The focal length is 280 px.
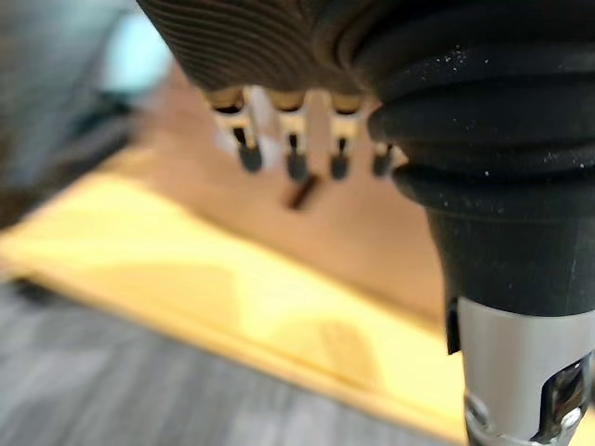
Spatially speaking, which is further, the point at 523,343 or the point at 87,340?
the point at 87,340

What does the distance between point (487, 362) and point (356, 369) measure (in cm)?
38.7

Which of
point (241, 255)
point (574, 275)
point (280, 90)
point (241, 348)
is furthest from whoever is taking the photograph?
point (241, 255)

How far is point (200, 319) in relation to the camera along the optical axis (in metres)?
0.358

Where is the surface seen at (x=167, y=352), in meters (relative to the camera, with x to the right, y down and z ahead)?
(-0.244, 0.215, 0.497)

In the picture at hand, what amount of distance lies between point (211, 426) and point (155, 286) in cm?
28.3

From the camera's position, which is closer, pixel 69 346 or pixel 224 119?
pixel 224 119

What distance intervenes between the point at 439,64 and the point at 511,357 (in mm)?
71

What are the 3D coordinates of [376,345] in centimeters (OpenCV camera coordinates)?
(11.4, 18.7, 46.1)

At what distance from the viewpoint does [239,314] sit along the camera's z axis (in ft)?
1.264

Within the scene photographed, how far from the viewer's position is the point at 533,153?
5.2 cm

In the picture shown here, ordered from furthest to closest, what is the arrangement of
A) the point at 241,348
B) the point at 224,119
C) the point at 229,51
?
the point at 241,348
the point at 224,119
the point at 229,51

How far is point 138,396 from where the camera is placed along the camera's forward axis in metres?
0.445

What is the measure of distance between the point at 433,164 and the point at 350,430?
0.658m

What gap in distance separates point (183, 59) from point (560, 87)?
3.94 inches

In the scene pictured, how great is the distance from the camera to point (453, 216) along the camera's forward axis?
0.218ft

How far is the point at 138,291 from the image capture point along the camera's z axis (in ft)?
1.118

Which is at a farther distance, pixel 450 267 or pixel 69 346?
pixel 69 346

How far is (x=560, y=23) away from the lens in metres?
0.043

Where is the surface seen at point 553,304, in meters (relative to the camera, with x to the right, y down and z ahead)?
(0.054, 0.016, 0.061)

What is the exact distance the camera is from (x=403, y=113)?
62mm

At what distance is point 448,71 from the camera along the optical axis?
53mm

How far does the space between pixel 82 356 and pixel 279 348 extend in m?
0.319
